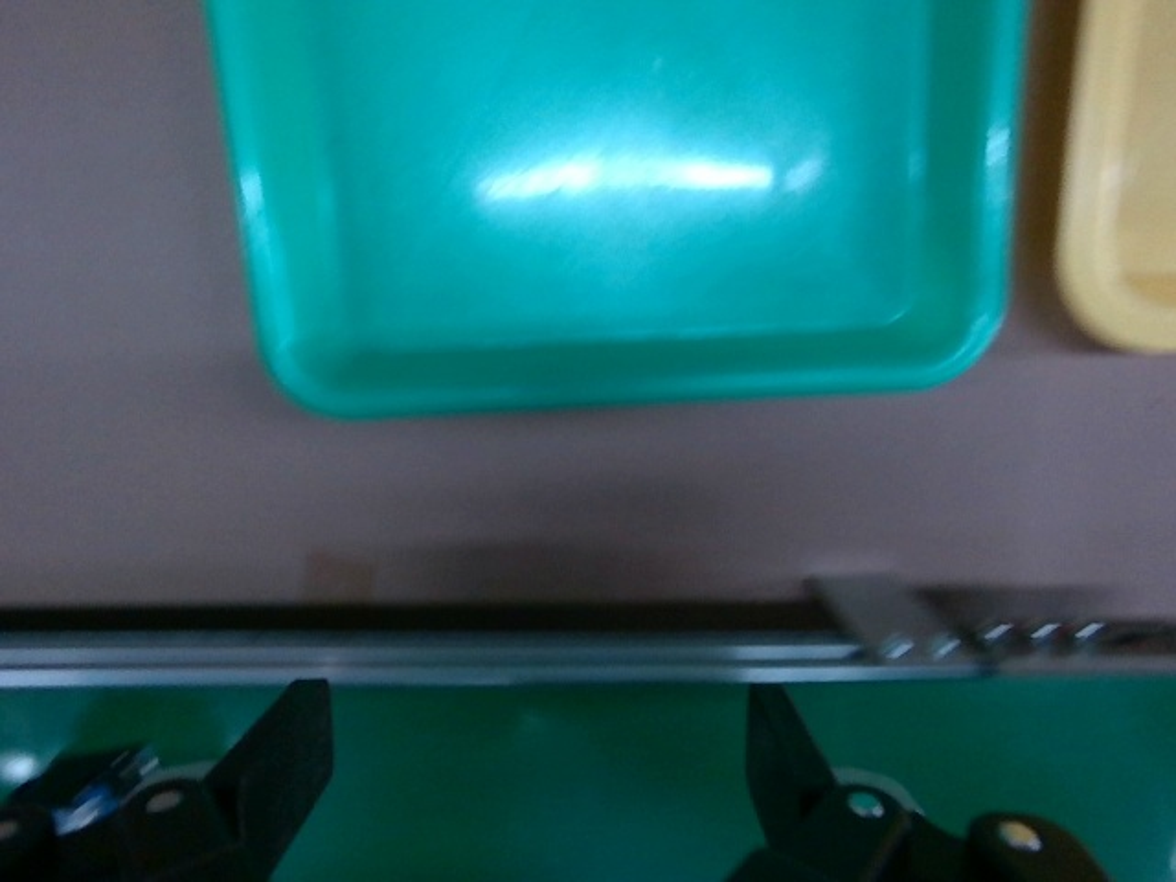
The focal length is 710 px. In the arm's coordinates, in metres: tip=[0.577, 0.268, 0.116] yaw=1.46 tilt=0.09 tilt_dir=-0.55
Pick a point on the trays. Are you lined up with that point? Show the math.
Trays: pixel (616, 258)
Spot straight below the gripper: (573, 535)
Offset right in the image ~ 0.017 m
Offset up in the image ~ 0.107 m
Image right, in the arm's axes = (cos(yaw), sin(yaw)) = (cos(1.46), sin(1.46)) = (0.111, 0.994)
Image up, in the arm's axes = (-sin(yaw), cos(yaw)) = (-0.994, 0.111)
Move = offset right * image right + offset up * image up = 0.017 * (0.111, 0.994) + 0.107 * (-0.994, 0.111) = (-0.104, 0.029) m
New position = tip + move = (0.577, 0.268) + (-0.104, 0.029) = (0.473, 0.297) m
Length of the move = sqrt((-0.104)**2 + 0.029**2) = 0.108 m
Lined up (within 0.02 m)? 0.108 >= 0.02, so no
